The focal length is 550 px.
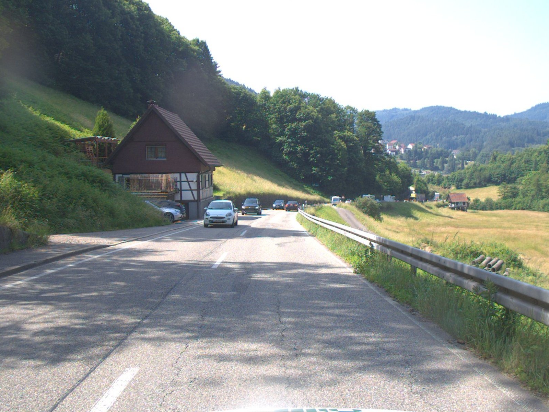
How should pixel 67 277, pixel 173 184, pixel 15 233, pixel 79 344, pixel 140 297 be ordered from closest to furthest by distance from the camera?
pixel 79 344 → pixel 140 297 → pixel 67 277 → pixel 15 233 → pixel 173 184

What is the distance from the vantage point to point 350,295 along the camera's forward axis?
933cm

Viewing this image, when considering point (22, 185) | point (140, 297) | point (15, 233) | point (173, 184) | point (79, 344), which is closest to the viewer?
point (79, 344)

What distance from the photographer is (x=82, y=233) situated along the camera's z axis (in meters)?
23.7

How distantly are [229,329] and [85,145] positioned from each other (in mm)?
42155

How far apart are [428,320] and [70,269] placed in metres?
8.32

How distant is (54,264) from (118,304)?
5799 millimetres

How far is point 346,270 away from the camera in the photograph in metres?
12.7

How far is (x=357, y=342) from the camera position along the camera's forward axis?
625 centimetres

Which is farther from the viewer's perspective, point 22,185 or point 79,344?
point 22,185

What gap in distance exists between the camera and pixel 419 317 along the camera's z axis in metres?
7.63

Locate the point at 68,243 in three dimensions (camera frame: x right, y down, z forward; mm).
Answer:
(-6760, 1159, 18342)

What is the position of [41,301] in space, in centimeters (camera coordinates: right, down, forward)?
(-357, 140, 861)

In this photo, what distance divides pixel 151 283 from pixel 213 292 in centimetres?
152

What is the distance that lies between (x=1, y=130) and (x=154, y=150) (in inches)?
474

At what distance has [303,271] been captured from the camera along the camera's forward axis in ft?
41.3

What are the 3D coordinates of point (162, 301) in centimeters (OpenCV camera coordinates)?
(-172, 140, 856)

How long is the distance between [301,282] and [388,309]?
282cm

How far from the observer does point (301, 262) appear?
562 inches

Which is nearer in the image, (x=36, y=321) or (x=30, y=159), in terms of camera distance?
(x=36, y=321)

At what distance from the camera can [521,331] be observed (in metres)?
5.63

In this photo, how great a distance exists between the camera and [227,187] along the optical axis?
74.3 meters

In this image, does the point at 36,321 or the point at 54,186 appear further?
the point at 54,186
